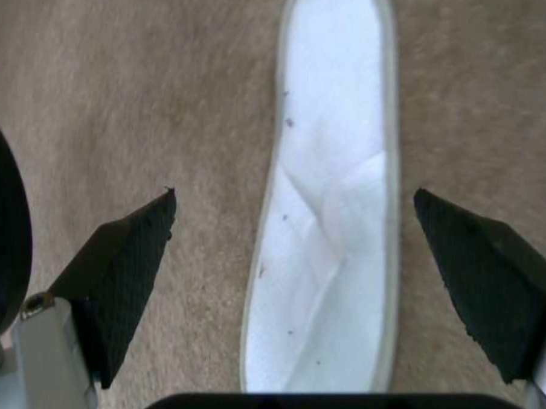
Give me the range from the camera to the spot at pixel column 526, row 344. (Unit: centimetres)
Looks like 7.1 centimetres.

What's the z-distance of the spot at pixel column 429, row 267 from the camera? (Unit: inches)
Roughly 6.5 inches.

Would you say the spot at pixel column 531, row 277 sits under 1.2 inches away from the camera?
no

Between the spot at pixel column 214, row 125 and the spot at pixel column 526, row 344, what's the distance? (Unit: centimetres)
Looks like 23.1 centimetres.

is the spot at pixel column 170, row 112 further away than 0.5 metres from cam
no

